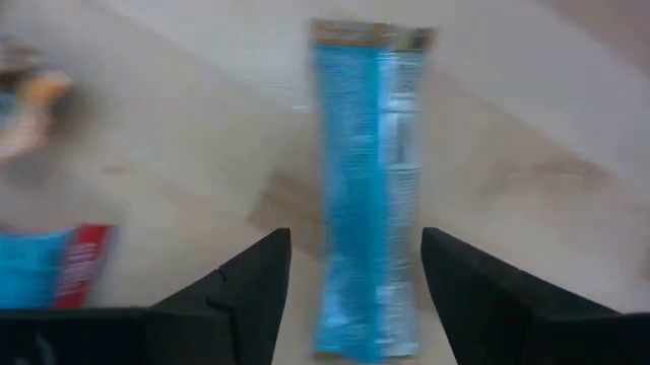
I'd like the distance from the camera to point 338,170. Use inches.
I'd estimate 4.5 inches.
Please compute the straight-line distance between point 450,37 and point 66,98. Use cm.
14.0 centimeters
